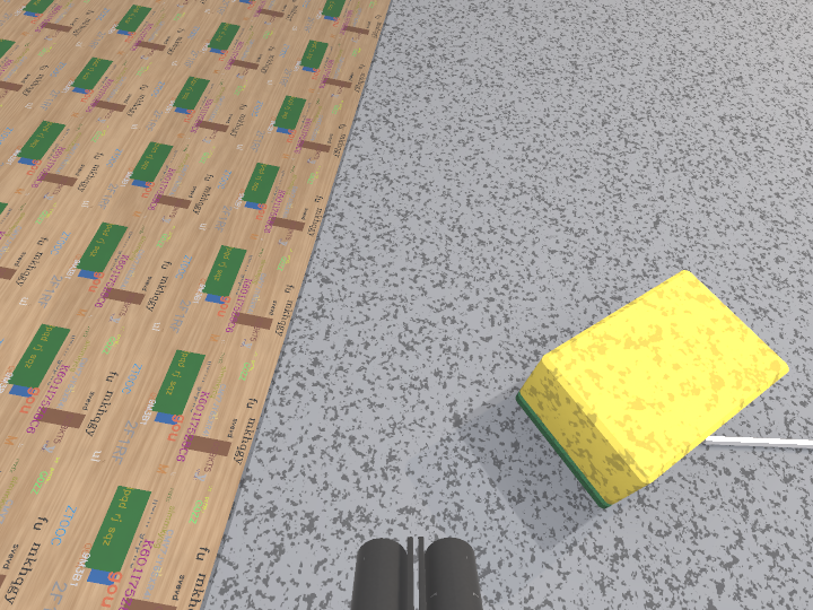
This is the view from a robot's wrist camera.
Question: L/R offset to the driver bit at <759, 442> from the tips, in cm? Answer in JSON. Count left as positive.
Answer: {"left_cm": -14.9}

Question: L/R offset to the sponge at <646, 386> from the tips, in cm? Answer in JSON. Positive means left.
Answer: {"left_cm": -8.6}

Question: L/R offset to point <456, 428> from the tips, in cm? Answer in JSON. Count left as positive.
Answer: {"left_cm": -1.8}

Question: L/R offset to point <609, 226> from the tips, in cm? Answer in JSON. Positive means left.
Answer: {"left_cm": -10.6}

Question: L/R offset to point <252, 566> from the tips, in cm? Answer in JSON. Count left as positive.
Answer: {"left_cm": 5.6}

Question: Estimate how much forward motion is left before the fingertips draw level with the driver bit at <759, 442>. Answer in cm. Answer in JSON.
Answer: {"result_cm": 11.2}

